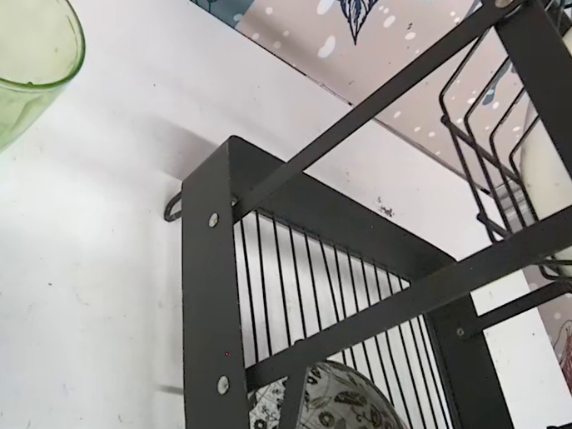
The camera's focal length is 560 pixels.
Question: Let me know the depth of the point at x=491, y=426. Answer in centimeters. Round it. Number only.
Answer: 46

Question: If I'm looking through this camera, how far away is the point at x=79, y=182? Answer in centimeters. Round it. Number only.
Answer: 35

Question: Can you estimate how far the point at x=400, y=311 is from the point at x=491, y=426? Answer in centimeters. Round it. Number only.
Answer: 30

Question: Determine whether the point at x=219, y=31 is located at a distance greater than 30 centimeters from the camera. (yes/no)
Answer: yes

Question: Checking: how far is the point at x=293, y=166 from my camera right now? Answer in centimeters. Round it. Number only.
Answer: 29

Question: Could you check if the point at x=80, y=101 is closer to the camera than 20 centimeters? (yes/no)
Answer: no

